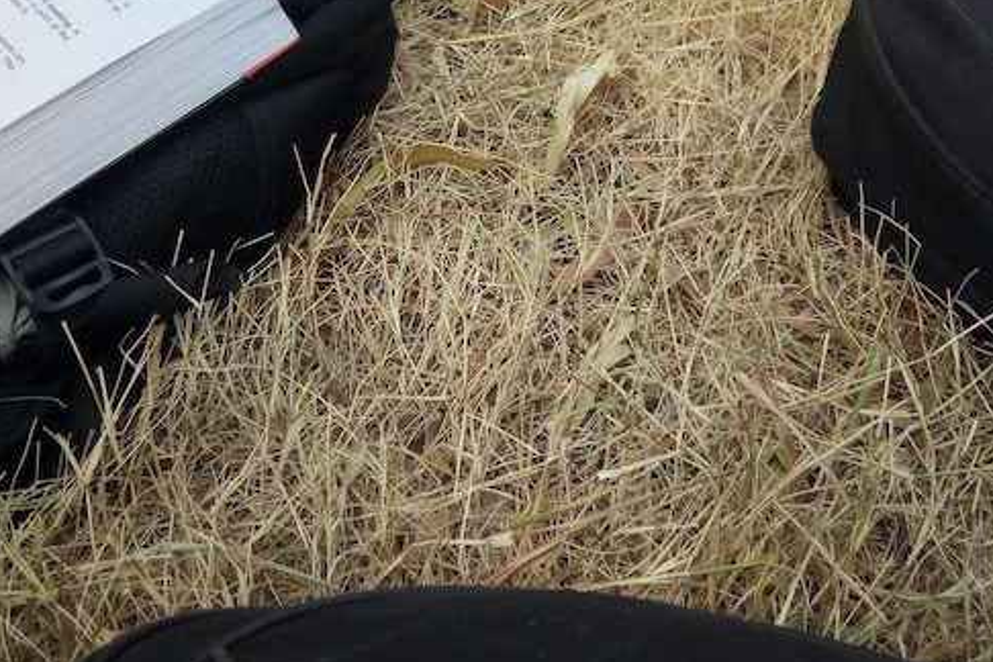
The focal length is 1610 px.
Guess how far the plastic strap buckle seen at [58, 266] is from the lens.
Close to 56.2 centimetres.
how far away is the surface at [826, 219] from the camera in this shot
Depth: 66.6 centimetres.
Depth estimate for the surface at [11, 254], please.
I'd say 55.5 centimetres.
